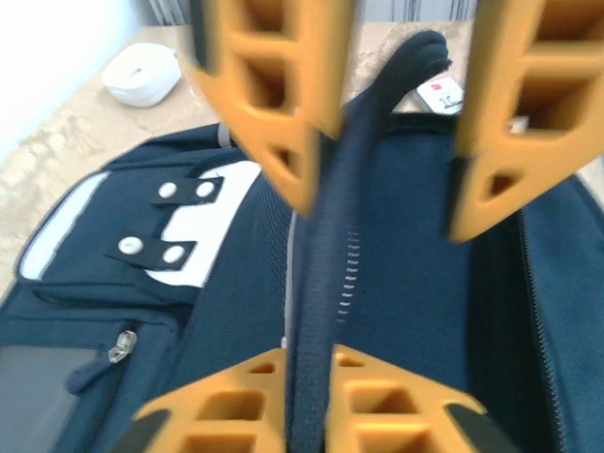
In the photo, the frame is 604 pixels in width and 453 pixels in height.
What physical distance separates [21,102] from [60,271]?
0.458 meters

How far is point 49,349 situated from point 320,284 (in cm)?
23.4

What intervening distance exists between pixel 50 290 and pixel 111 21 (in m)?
0.645

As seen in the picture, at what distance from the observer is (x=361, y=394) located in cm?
7.2

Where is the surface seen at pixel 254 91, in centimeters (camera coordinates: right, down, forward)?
(-1.0, -2.7, 7.6)

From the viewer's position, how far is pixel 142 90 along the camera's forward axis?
510 millimetres

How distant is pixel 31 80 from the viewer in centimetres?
57.2

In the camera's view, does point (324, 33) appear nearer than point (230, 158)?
Yes

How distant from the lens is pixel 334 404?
6.3cm

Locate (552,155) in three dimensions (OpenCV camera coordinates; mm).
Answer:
(42, -12, 63)

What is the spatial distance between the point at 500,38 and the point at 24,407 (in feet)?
0.885

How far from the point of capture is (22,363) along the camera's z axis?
224 mm

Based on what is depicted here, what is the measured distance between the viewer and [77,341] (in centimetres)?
22.6

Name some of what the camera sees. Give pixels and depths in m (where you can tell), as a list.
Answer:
- fabric (386, 211)
- white round container (142, 75): 0.519 m

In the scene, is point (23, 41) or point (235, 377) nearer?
point (235, 377)

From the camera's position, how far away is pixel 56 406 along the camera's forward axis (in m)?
0.203

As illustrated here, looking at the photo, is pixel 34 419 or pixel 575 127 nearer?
pixel 575 127

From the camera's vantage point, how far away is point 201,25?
6.6 cm
